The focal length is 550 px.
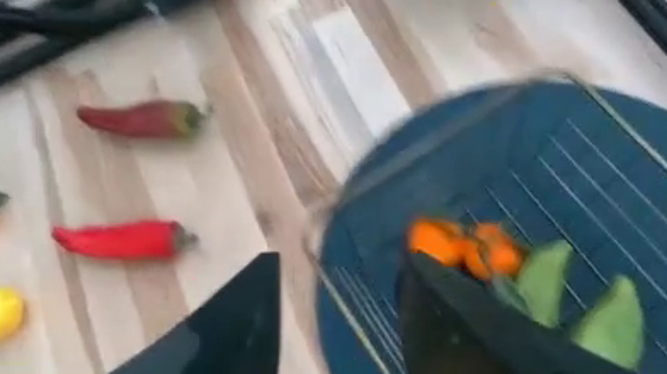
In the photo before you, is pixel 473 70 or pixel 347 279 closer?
pixel 347 279

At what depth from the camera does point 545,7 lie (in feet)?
1.823

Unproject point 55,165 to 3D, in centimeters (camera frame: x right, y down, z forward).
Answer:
(-29.2, -2.2, 55.6)

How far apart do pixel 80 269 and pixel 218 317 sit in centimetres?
49.7

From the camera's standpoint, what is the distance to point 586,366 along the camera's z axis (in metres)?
0.065

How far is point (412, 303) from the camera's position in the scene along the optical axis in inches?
3.73

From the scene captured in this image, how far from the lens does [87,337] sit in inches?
19.22

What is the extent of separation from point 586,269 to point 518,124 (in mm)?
137

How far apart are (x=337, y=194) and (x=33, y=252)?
0.307 m

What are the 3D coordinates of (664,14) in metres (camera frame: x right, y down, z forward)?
(0.298, -0.157, 0.520)

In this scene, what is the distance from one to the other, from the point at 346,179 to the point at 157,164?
19.1cm

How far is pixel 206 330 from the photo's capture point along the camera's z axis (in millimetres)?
70

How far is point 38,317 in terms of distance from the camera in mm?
500

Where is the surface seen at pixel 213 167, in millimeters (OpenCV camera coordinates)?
(-118, -19, 535)

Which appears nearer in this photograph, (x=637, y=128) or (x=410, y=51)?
(x=637, y=128)

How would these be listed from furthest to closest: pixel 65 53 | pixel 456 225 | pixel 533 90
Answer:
pixel 65 53, pixel 533 90, pixel 456 225

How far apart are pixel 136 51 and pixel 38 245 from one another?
232mm

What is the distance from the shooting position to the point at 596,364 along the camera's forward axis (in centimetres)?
6.7

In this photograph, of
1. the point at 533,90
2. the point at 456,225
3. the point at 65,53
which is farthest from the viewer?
the point at 65,53

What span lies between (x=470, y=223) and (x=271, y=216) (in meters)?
0.176

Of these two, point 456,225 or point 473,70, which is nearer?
point 456,225

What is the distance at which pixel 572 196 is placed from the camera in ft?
1.587

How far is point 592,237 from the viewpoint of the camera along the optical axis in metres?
0.471
